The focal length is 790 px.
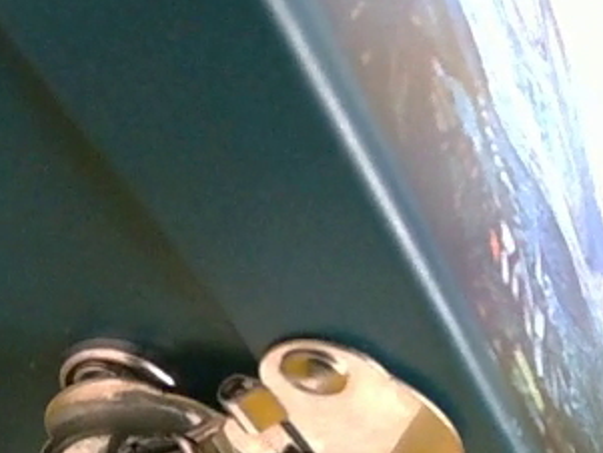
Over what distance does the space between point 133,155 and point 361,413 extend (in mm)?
27

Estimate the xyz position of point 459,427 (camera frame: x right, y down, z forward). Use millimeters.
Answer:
(12, 15, 60)

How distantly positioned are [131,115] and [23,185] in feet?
0.04

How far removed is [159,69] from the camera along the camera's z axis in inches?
1.72

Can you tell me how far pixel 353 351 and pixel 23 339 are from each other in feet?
0.10

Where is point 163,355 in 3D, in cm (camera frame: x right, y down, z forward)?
(-1.2, 1.1, 6.7)

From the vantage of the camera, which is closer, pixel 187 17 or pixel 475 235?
pixel 187 17

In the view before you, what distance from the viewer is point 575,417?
0.272 feet

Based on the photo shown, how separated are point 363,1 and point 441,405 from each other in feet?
0.10

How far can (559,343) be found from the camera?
8.4 cm

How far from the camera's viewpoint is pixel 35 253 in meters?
0.06

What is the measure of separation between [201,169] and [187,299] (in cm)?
1.6

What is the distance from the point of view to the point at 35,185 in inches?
2.14

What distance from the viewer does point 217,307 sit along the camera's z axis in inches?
2.40

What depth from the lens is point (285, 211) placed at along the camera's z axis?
0.05m

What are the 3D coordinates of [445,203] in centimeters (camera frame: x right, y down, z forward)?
(1.0, -0.1, 5.6)

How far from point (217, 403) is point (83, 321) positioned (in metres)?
0.01

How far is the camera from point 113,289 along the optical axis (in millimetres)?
61

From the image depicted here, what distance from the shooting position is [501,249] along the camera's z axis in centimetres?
6.9
